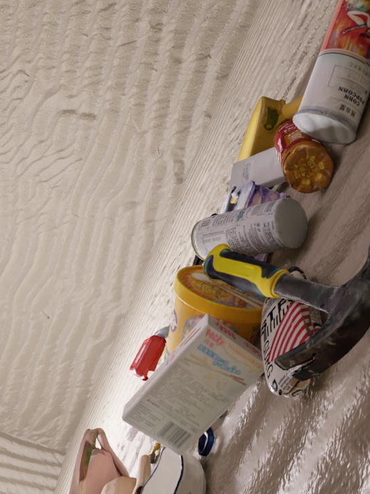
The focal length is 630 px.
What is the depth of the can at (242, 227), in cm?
74.9
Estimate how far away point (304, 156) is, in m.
0.751
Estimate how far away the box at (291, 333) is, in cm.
58.5
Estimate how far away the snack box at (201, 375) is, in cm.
68.9
